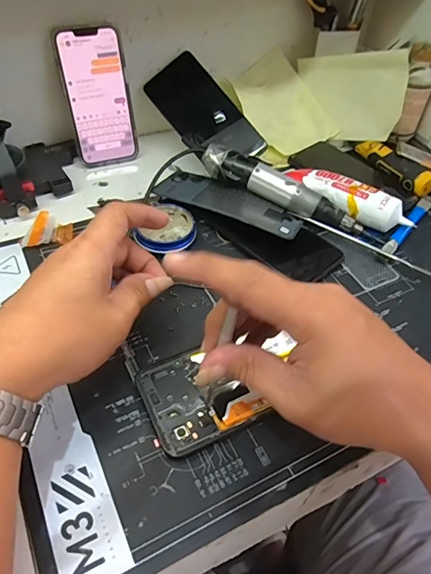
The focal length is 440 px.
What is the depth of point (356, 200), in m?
0.478
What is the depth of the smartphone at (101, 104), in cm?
51.4
